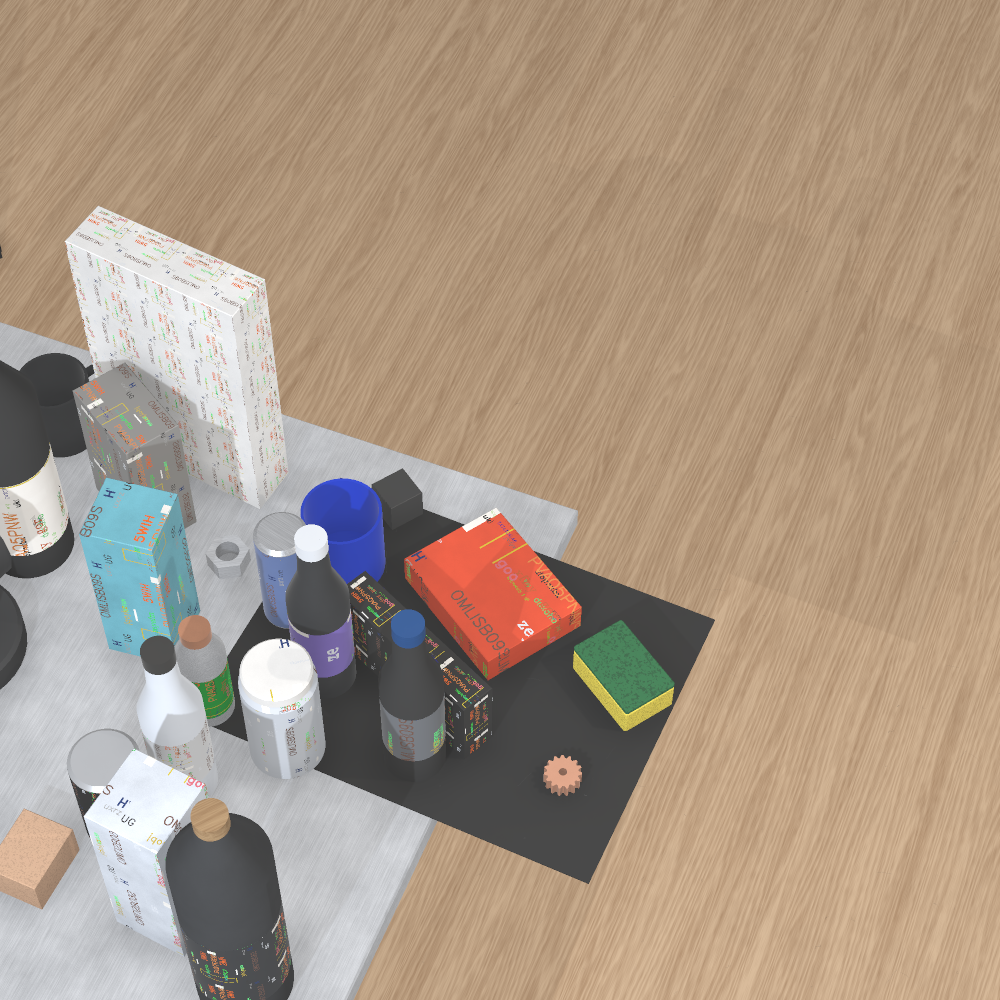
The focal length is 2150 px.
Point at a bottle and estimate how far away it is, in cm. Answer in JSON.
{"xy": [321, 613], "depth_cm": 199.1}
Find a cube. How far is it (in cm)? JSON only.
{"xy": [399, 498], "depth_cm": 220.5}
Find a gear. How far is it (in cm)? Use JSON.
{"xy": [562, 775], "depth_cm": 205.8}
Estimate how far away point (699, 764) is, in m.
2.810
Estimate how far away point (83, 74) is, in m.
3.580
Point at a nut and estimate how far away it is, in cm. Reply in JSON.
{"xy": [225, 548], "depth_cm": 220.3}
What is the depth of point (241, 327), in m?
2.025
